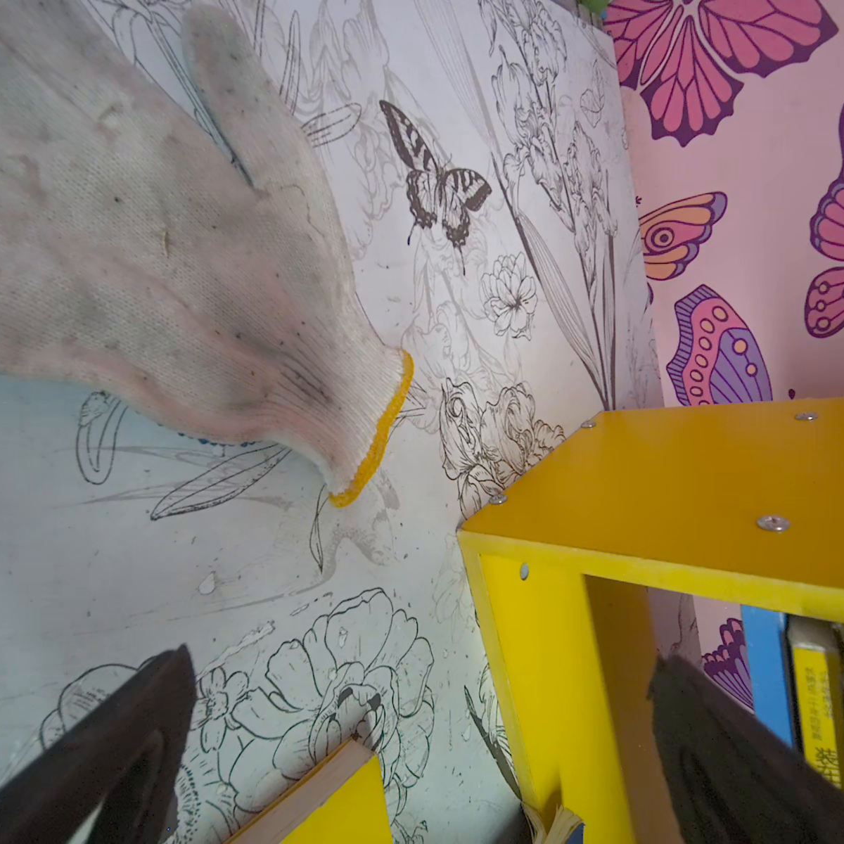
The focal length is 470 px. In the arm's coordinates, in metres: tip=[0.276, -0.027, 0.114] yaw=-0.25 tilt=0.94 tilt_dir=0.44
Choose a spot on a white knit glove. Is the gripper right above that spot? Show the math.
White knit glove: pixel (62, 240)
Going straight down, the gripper lands at: (206, 581)
Gap right in the image ≈ -0.046 m
Gap up in the image ≈ 0.100 m
Image right, in the arm's axes = (cos(yaw), sin(yaw)) = (cos(-0.25), sin(-0.25)) = (0.969, -0.247)
Image up, in the arm's axes = (-sin(yaw), cos(yaw)) = (0.247, 0.969)
Move = gap right × image right + gap up × image up = -0.046 × (0.969, -0.247) + 0.100 × (0.247, 0.969) = (-0.020, 0.108) m
New position = tip + move = (0.276, -0.027) + (-0.020, 0.108) = (0.256, 0.081) m
Distance to move = √((-0.020)² + 0.108²) = 0.110 m
Lined up (within 0.02 m)? 0.110 ≥ 0.02, so no
